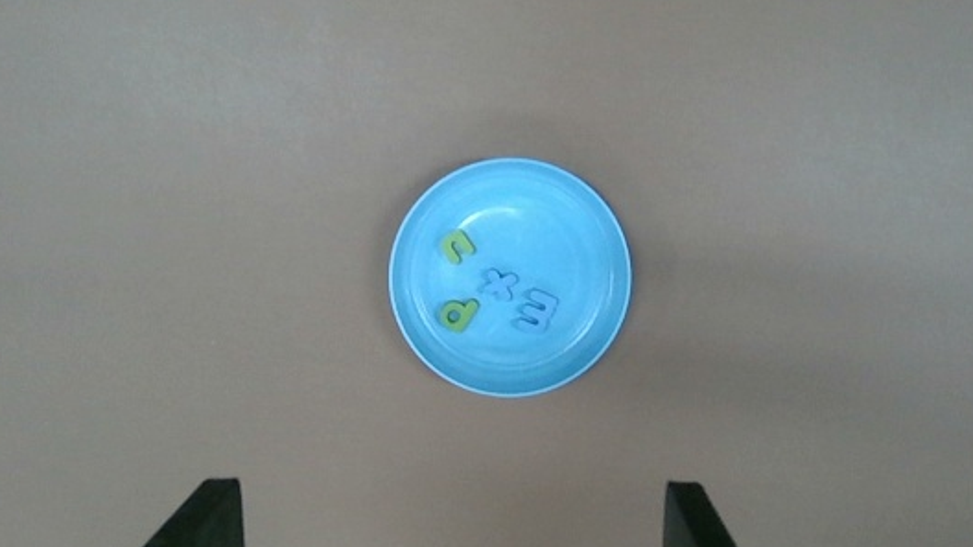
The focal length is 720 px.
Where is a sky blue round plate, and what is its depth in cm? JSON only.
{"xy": [588, 328], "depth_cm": 61.0}
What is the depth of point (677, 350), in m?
0.627
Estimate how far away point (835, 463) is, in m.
0.646
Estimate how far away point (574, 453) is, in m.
0.637
